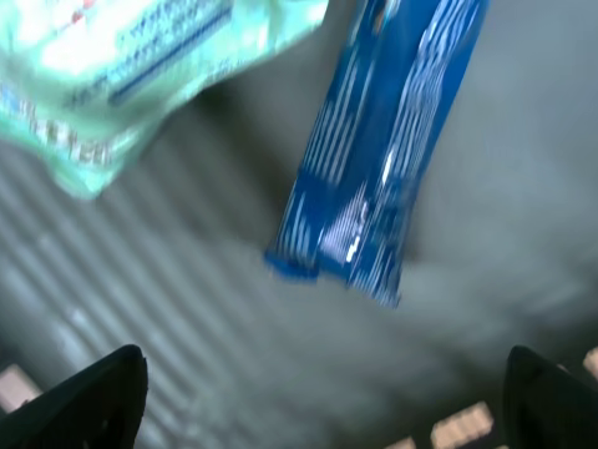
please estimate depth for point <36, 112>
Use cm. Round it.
around 14 cm
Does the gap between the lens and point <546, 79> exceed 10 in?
no
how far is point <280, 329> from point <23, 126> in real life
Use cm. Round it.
around 13 cm
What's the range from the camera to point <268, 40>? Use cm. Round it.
around 14 cm
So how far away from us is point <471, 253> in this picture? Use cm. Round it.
around 18 cm
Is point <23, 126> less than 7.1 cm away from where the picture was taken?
no
